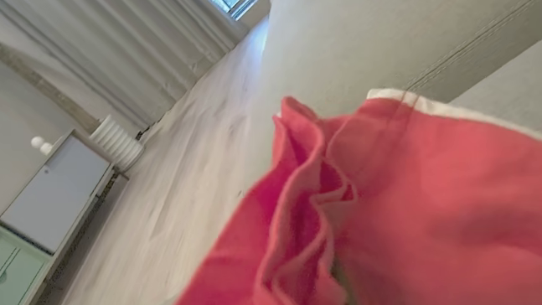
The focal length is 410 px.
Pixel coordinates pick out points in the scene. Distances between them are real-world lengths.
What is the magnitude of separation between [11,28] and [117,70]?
824mm

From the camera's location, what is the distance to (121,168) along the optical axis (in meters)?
3.217

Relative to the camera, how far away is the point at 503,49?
0.369 m

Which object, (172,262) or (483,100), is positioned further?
(172,262)

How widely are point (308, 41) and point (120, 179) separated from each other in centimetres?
291.1

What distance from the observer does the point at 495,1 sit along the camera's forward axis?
1.250 ft

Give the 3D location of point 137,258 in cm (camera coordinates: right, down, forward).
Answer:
(-56.0, 44.6, 172.6)

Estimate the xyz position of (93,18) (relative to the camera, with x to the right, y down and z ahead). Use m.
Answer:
(-1.413, -1.048, 3.609)

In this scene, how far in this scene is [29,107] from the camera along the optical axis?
319.1cm

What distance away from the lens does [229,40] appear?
363.4 centimetres

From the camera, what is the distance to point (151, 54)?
3721 millimetres

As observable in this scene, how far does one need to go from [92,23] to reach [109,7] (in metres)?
0.197

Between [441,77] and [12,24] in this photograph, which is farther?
[12,24]

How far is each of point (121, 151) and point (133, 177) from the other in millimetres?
385

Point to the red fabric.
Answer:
(432, 266)

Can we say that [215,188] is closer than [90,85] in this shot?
Yes

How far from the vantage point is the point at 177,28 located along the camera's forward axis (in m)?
3.635

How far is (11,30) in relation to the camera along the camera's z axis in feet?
11.496
